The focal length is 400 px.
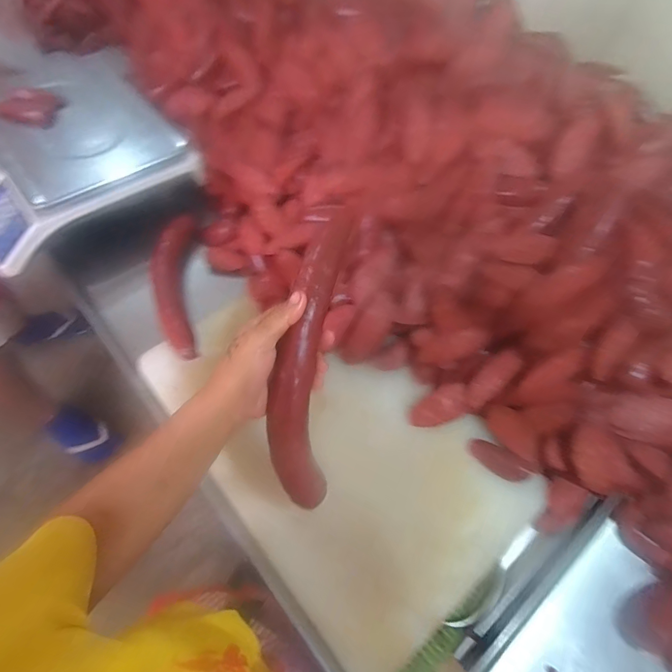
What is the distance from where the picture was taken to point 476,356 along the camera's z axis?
19.82 inches

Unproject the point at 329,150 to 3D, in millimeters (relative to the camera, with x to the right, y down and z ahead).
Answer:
(-12, -261, 585)

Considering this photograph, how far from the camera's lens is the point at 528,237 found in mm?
489

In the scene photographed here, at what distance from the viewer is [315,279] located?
36.8 centimetres

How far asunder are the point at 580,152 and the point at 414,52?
0.25 metres

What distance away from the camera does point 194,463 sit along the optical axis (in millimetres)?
323

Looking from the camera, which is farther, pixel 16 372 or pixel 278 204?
pixel 16 372

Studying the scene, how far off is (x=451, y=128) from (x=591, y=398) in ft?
1.19

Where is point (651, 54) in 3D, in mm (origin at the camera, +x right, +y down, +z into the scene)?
(1280, -1142, 1806)

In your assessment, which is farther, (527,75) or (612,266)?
(527,75)

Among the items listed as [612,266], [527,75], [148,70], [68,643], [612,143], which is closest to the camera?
[68,643]

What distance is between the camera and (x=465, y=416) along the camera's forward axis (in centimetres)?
48.6

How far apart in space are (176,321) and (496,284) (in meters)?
0.39

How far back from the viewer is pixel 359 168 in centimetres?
56.7

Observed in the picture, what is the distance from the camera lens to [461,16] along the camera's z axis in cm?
57.7

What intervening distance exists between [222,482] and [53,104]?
64.6 centimetres

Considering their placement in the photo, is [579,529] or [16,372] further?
[16,372]

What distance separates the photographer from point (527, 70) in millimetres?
560

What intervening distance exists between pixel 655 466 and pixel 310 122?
0.61 metres

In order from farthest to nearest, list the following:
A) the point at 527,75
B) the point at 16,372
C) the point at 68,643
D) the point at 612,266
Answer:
the point at 16,372, the point at 527,75, the point at 612,266, the point at 68,643

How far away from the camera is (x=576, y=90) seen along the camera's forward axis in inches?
21.32

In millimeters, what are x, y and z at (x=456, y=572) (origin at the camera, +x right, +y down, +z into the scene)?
(125, 249, 414)

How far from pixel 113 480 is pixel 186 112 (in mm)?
593
